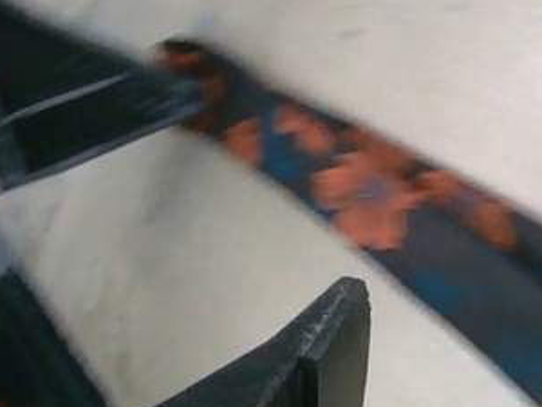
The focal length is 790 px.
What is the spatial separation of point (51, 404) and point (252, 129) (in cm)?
20.2

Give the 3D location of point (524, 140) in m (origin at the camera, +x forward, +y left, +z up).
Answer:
(0.216, -0.072, 0.018)

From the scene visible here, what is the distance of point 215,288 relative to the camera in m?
0.339

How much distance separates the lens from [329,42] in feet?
0.961

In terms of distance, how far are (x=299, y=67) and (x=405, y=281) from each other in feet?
0.337

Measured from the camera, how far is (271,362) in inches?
4.04

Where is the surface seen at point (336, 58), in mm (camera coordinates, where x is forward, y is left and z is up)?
(288, -25, 52)

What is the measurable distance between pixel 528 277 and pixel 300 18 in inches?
5.88

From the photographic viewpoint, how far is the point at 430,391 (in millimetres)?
237

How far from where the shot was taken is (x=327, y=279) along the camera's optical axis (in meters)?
0.282

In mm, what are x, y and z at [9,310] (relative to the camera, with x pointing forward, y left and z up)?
(492, 142, -61)

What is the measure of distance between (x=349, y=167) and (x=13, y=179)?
0.120 m

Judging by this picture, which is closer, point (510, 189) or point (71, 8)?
point (510, 189)

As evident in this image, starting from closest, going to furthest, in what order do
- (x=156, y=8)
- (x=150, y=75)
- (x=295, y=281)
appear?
(x=295, y=281)
(x=150, y=75)
(x=156, y=8)

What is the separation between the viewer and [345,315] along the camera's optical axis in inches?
4.84

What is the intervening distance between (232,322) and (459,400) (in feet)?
0.400

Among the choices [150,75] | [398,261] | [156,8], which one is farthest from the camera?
[156,8]

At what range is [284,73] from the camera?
31.4 cm

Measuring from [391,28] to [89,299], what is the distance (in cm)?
23.7

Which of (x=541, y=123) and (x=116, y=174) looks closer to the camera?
(x=541, y=123)

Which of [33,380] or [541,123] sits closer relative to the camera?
[541,123]

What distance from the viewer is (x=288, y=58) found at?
0.312 metres

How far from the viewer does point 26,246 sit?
19.80 inches
